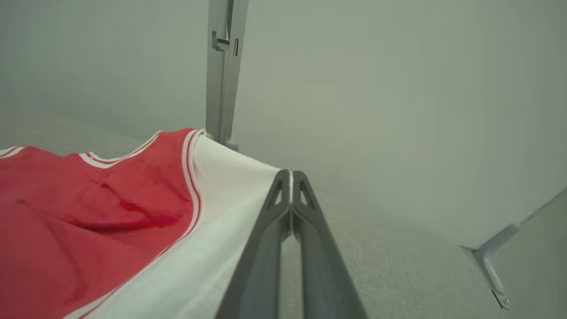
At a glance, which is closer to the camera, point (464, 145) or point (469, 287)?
point (469, 287)

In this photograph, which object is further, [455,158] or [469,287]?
[455,158]

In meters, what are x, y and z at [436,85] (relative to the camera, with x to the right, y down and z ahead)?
(0.348, -0.162, 0.487)

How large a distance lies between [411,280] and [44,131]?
554 millimetres

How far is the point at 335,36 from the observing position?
46.2 centimetres

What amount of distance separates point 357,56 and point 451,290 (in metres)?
0.445

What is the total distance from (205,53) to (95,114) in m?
0.410

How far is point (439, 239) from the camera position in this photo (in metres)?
0.343

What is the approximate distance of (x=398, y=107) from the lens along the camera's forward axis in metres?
0.523

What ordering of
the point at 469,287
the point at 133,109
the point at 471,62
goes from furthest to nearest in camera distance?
the point at 133,109 → the point at 471,62 → the point at 469,287

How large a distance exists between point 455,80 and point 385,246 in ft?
1.389

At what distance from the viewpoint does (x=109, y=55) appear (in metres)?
0.536

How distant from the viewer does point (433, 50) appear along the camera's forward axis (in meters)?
0.452

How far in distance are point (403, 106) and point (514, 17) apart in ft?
0.845

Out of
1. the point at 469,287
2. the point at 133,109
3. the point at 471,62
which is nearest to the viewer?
the point at 469,287

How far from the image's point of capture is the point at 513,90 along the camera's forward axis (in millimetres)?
469

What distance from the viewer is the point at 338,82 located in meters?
0.510

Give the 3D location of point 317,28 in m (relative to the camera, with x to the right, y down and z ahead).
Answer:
(0.073, -0.272, 0.458)

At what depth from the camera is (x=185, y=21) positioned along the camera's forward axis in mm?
477

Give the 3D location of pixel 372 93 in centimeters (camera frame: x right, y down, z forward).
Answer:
(21.2, -15.1, 51.3)

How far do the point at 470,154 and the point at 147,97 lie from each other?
876mm

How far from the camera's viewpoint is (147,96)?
58.5cm

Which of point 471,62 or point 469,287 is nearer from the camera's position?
point 469,287
